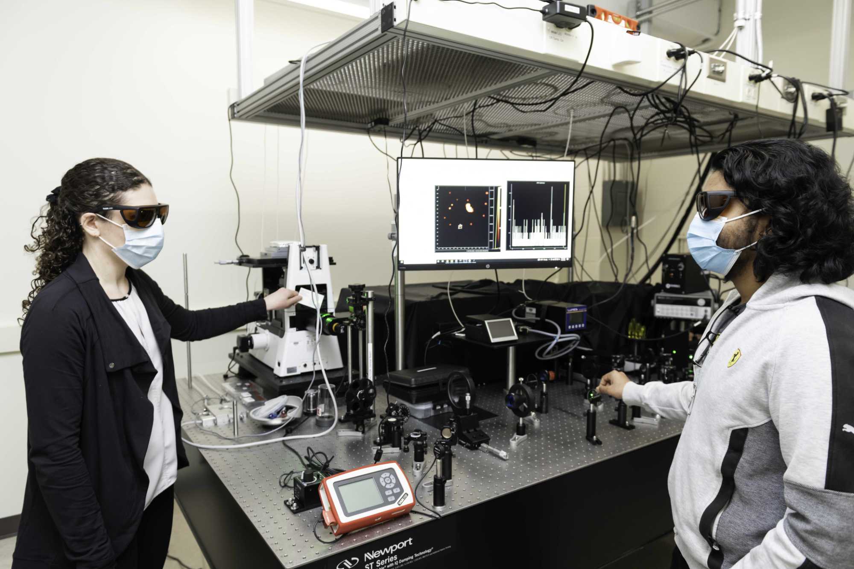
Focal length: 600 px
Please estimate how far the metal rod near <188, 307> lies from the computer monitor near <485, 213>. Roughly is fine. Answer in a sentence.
The Euclidean distance from the metal rod near <188, 307> to the computer monitor near <485, 213> measures 1.2 m.
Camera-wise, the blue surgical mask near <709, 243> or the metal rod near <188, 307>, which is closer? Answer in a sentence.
In the depth comparison of the blue surgical mask near <709, 243> and the metal rod near <188, 307>, the closer one is the blue surgical mask.
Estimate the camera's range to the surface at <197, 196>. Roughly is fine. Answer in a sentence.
The surface at <197, 196> sits 2.6 m from the camera.
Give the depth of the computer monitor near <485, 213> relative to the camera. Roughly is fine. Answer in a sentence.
The camera is separated from the computer monitor near <485, 213> by 1.8 m.
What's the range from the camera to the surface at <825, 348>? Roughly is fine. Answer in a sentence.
The surface at <825, 348> is at a depth of 0.9 m.
